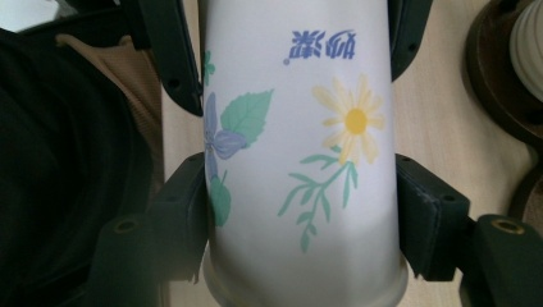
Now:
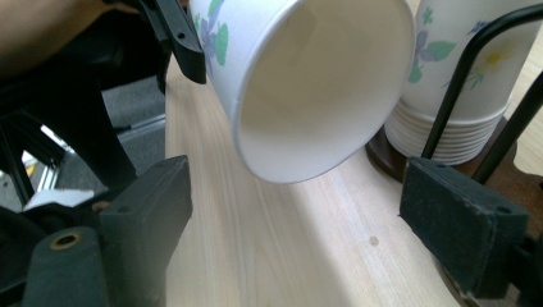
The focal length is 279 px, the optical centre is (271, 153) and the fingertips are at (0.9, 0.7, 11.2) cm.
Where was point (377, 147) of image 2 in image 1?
[485, 65]
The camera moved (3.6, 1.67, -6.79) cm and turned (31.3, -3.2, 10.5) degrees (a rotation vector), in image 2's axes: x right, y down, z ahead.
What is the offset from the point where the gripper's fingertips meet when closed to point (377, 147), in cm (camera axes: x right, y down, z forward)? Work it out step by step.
Match in image 1: (485, 65)
Lens distortion: small
With the camera's turn undone = (485, 65) rotated by (-31.3, 3.2, -10.5) degrees = (492, 181)
Shift in x = 492 - 377 = 115 px
Pixels from centre = 492 - 271 = 221 px
Depth = (focal length × move right - pixels from centre × move ahead) / shift = (279 × 3.6 - 221 × (-6.79)) / 115 = (1004.4 - (-1500.59)) / 115 = 2504.99 / 115 = 21.8 cm
Right of the camera = (x - centre x) × depth / focal length = (377 - 271) × 21.8 / 279 = 8.3 cm
Down from the camera = (y - centre y) × depth / focal length = (147 - 153) × 21.8 / 279 = -0.5 cm
From the fingertips = (right, down, depth) - fingertips = (8.3, -0.5, 21.8) - (0.9, 0.7, 11.2) = (7.4, -1.2, 10.6) cm
Would closing now pinch that exact spot? no
